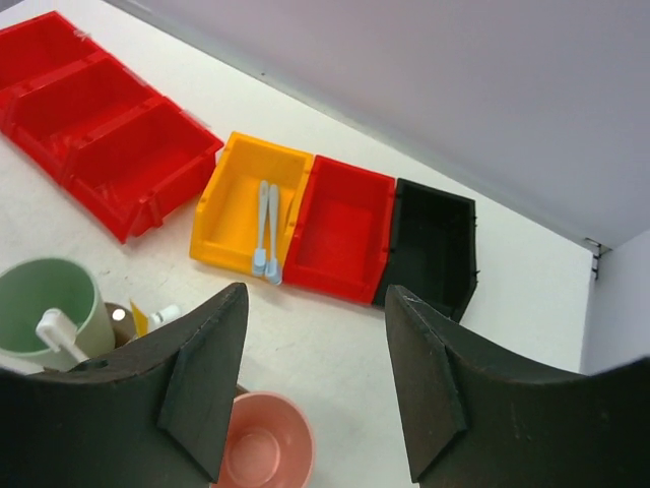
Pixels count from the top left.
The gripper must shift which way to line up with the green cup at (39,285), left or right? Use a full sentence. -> To center on the green cup at (39,285), the arm must translate left.
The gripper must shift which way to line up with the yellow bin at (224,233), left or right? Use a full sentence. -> To center on the yellow bin at (224,233), the arm must translate left.
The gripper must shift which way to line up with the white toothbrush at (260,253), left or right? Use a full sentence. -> To center on the white toothbrush at (260,253), the arm must translate left.
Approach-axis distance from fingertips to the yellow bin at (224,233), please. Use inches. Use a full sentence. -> The forward offset of the yellow bin at (224,233) from the gripper's fingertips along the gripper's pointing direction is 11.3 inches.
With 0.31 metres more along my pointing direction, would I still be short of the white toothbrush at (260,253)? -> no
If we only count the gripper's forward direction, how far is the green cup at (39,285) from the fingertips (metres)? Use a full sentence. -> Along where the gripper points, the separation between its tips and the green cup at (39,285) is 0.121 metres.
